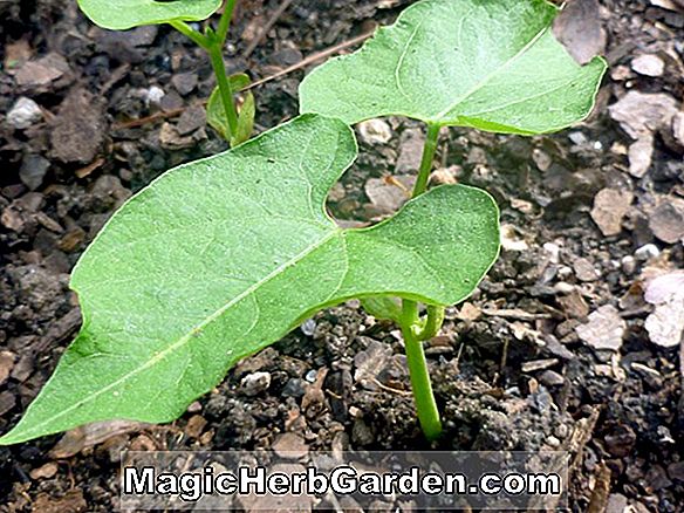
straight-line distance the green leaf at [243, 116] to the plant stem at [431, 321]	0.07 metres
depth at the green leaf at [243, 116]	0.32 metres
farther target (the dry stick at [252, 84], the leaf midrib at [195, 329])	The dry stick
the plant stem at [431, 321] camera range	0.28 metres
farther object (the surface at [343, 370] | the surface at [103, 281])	The surface at [343, 370]
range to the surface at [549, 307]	0.34 metres
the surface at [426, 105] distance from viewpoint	0.29 metres
